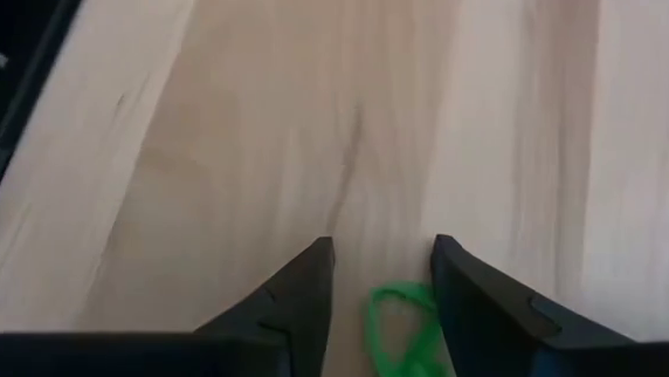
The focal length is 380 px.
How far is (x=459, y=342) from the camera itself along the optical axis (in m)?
0.086

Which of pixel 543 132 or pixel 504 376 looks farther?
pixel 543 132

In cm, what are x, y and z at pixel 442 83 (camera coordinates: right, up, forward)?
(2.9, 2.8, 10.0)

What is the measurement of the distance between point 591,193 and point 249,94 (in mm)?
93

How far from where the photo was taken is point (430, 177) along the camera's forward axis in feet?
0.314

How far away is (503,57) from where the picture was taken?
100mm

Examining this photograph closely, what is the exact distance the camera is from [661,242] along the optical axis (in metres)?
0.088

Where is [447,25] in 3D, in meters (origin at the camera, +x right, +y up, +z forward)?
(0.031, 0.045, 0.103)

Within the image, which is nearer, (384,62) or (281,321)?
(281,321)

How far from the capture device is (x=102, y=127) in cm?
10.8

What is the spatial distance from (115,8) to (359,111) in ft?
0.257

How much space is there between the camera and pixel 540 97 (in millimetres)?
97

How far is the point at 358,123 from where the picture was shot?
10.1 cm

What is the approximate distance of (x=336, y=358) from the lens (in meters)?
0.090

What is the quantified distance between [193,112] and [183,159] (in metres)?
0.013

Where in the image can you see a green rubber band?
(402,334)

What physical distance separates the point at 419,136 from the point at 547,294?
49 mm

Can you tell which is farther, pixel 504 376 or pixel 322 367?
pixel 322 367
